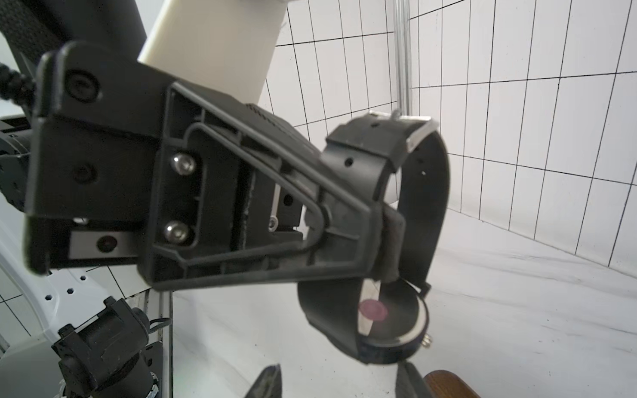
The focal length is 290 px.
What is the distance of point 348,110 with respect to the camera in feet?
2.708

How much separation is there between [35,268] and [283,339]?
0.341m

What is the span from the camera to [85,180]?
0.318 feet

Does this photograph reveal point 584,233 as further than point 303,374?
Yes

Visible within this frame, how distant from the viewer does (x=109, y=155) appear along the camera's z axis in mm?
98

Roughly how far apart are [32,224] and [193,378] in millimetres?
388

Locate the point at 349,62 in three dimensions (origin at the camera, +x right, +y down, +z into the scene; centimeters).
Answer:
(8.0, -31.5, 73.7)

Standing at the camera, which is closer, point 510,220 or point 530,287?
point 530,287

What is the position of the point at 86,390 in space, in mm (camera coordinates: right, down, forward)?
(-252, 196, 319)

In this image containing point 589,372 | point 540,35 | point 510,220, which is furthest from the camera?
point 510,220

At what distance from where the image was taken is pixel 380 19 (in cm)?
63.9

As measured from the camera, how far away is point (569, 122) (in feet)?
1.529

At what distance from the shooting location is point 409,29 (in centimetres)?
60.9

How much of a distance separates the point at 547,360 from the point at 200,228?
0.376 metres

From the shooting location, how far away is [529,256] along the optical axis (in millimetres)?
373

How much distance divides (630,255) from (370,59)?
1.930 ft

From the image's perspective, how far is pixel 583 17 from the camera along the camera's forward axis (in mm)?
396
